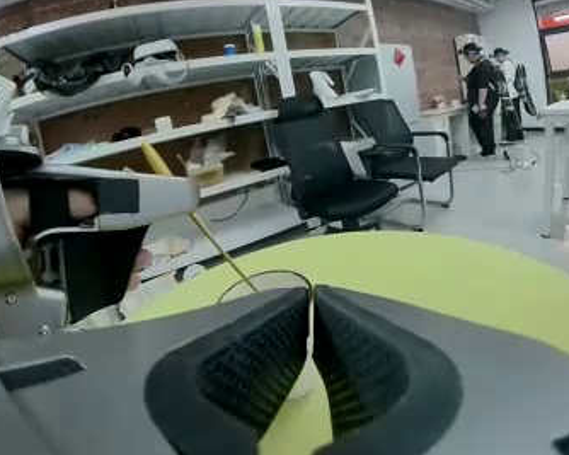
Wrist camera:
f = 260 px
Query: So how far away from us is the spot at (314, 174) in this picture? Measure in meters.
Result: 1.773
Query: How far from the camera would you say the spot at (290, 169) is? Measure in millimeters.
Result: 1742
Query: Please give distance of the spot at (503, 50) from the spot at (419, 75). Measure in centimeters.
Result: 196.5
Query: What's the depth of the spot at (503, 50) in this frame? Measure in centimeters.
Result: 291.5
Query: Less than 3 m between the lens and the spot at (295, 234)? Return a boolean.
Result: True
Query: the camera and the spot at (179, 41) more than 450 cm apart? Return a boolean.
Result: False
